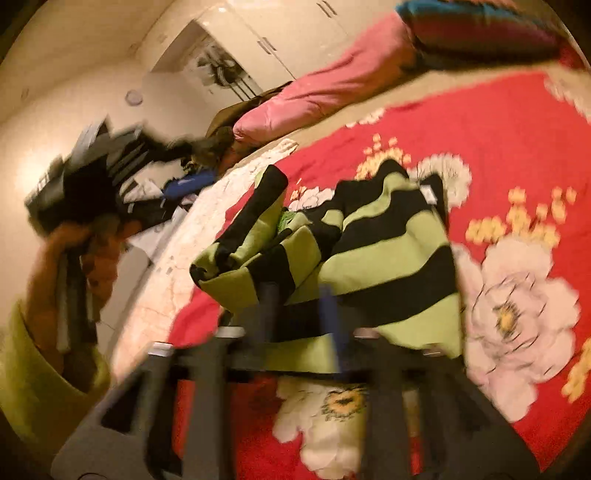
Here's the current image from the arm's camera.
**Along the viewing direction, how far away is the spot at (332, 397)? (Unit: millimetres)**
155 millimetres

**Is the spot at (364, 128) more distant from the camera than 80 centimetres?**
nope

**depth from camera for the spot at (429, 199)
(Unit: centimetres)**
19.5 centimetres

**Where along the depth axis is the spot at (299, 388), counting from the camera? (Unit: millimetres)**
179 millimetres

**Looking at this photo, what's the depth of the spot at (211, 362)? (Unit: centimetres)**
6.4 centimetres

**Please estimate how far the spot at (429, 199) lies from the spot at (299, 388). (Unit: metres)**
0.221 metres

